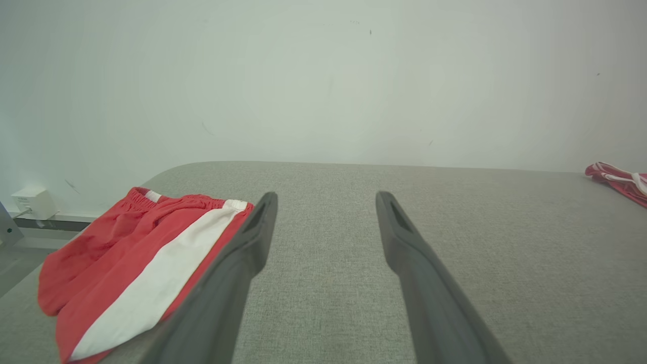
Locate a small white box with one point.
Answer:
(33, 202)

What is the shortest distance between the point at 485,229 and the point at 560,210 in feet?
0.502

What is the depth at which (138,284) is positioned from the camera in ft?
0.612

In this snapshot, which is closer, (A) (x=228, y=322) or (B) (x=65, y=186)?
(A) (x=228, y=322)

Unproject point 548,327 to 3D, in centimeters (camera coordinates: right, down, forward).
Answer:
(18.9, 11.3, 19.5)

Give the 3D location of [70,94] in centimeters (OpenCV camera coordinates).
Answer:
(-65.4, -25.5, 59.1)

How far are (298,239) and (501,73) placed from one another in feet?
2.028

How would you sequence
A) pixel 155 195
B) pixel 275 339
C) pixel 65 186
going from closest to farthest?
pixel 275 339 → pixel 155 195 → pixel 65 186

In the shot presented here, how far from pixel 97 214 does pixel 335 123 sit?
80.9cm

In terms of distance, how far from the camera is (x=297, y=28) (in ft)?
1.708

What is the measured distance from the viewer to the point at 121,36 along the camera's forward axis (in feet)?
1.740

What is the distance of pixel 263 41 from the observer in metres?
0.533

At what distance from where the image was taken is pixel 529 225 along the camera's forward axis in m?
0.303

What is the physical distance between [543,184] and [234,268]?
0.544 metres

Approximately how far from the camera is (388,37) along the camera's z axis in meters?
0.525

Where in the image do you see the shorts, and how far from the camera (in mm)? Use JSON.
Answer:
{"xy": [137, 257], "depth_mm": 205}

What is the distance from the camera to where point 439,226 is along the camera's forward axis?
0.972 feet

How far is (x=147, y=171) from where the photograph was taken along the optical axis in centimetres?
68.5

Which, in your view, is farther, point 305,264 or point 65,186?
point 65,186
